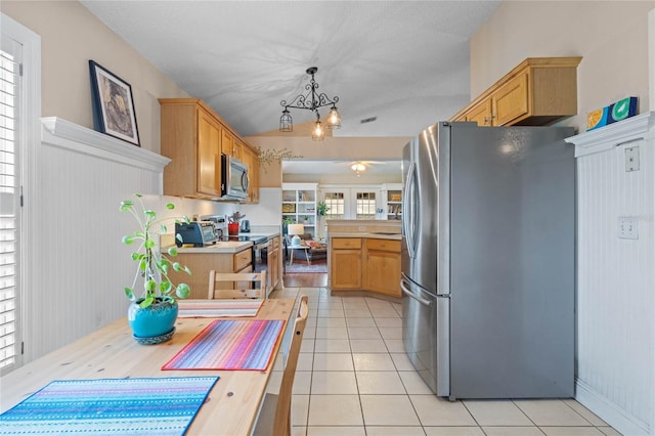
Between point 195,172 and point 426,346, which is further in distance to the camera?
point 195,172

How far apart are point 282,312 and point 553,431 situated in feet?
5.15

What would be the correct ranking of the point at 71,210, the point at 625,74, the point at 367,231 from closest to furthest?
the point at 625,74 → the point at 71,210 → the point at 367,231

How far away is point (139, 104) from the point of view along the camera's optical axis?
267 cm

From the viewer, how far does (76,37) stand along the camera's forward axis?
201cm

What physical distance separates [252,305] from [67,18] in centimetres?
203

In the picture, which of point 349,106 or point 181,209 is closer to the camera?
point 181,209

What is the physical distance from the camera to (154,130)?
2.87 metres

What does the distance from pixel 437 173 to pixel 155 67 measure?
2627 mm

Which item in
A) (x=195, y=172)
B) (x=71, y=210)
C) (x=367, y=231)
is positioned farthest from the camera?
(x=367, y=231)

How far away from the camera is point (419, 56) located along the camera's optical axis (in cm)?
347

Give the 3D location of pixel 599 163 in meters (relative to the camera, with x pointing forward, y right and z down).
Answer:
(1.83, 1.53, -0.31)

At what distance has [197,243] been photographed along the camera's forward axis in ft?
10.0

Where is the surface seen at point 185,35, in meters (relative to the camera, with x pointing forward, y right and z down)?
(2.49, -1.09, -1.40)

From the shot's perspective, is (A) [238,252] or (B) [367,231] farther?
(B) [367,231]

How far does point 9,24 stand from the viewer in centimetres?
156

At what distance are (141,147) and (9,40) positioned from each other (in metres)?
1.10

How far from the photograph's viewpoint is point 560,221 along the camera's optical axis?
79.0 inches

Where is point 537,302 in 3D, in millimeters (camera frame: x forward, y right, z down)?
(2000, 1293, 519)

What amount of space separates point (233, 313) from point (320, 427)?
2.69 ft

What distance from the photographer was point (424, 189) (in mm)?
2189

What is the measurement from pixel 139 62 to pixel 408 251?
8.72 ft

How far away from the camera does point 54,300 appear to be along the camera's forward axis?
6.08ft
